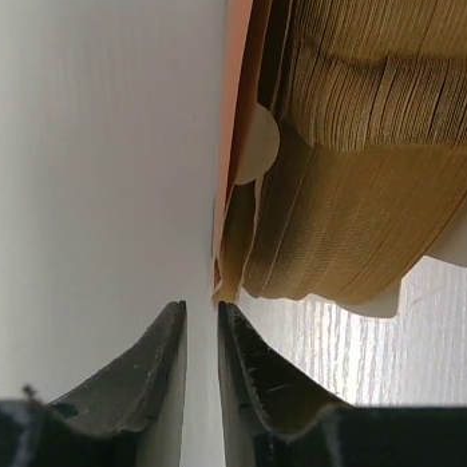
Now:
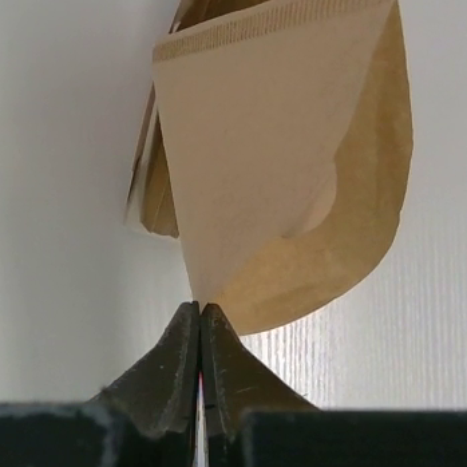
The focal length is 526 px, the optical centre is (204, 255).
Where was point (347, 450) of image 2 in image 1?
on the gripper
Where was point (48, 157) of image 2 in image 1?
[54, 187]
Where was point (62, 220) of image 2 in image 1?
[72, 275]
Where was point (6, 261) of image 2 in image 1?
out of view
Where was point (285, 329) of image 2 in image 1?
hidden
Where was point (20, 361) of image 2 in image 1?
hidden
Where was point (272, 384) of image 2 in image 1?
on the gripper
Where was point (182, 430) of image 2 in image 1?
on the gripper
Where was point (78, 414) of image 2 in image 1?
on the gripper
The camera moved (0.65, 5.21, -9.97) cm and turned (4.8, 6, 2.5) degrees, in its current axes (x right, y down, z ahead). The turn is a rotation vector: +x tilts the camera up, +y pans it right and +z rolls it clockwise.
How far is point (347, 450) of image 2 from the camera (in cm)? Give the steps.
In image 1: it moves with the camera, so can't triangulate
Depth by eye ~ 3.1 cm
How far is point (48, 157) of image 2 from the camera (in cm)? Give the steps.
In image 1: (54, 187)
Lens distortion: small
With the camera's turn undone = (54, 187) rotated by (-4.8, -6, -2.5) degrees = (-8, 238)
Shift in y = 238 - 157 = 81 px
Pixels from centre = 238 - 255 = -17 px
Depth = (focal length * move down - pixels from centre * move ahead) / shift = (526 * 5.21 - (-17) * (-9.97)) / 81 = (2740.46 - 169.49) / 81 = 2570.97 / 81 = 31.7 cm
